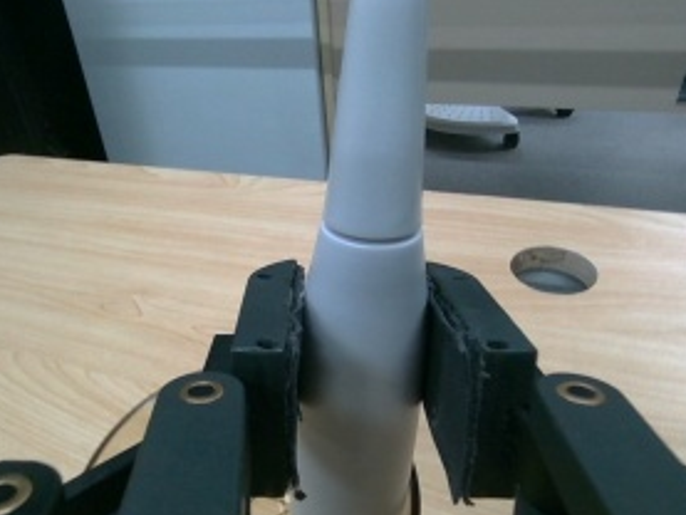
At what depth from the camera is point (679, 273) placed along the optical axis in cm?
32.7

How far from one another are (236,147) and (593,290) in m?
1.329

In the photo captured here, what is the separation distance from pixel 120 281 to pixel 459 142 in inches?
63.03

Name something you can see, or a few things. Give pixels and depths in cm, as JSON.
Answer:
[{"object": "electric toothbrush", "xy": [365, 283], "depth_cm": 8.5}]

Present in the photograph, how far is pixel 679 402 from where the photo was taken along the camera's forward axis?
0.823 ft

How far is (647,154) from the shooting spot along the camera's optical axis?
166.0 cm

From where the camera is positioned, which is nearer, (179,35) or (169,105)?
(179,35)

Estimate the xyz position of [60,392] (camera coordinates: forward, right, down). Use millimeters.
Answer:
(274, -150, 71)

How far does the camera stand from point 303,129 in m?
1.434

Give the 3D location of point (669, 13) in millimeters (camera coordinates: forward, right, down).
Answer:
(1078, 625, -468)

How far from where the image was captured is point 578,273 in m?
0.333

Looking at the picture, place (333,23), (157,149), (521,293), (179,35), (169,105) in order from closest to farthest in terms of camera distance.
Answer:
(521,293) → (333,23) → (179,35) → (169,105) → (157,149)

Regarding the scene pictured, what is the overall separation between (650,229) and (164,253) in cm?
33.0

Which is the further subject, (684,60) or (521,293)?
(684,60)

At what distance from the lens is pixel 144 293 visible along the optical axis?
341 mm

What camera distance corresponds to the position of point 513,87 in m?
1.258

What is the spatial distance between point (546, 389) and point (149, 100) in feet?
5.331

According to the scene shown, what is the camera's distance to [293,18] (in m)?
1.278
